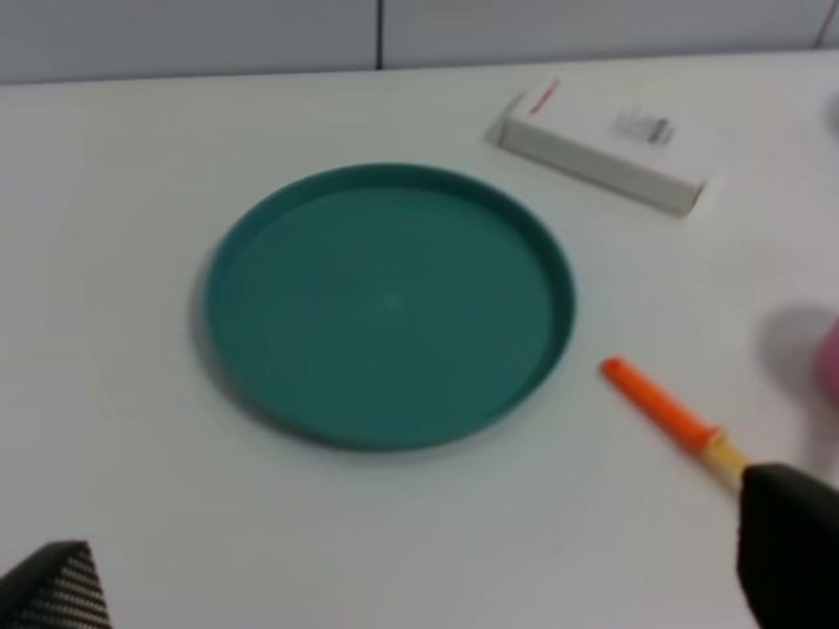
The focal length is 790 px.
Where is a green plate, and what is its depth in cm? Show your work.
Pixel: (390, 302)
Opposite edges: (205, 307), (573, 307)
Size in the image = 573 - 205 = 368 px
Actual size ≈ 22.6 cm
Depth = focal length · actual size / size in the image = 790 · 22.6 / 368 = 48.5 cm
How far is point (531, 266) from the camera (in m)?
0.531
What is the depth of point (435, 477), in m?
0.429
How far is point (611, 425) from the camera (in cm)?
45.9
